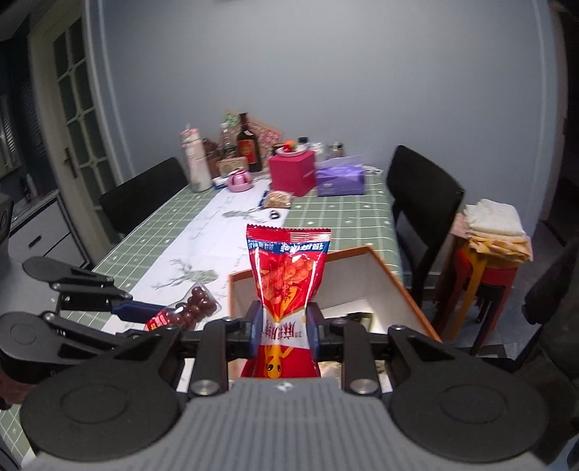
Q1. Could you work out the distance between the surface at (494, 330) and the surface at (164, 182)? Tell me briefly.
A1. They're about 1752 mm apart.

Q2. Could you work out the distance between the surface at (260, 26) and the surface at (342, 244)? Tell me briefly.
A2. They're about 905 mm apart.

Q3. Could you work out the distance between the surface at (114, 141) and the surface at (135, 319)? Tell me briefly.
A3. They're about 1480 mm apart.

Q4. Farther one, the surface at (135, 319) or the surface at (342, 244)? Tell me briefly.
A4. The farther one is the surface at (342, 244).

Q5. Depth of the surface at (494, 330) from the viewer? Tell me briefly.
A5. Roughly 1060 mm.

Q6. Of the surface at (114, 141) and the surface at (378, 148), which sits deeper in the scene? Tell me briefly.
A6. The surface at (114, 141), I'd say.

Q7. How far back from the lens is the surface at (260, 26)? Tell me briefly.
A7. It's roughly 811 mm from the lens.

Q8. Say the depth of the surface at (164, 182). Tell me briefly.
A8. Estimated at 1032 mm.

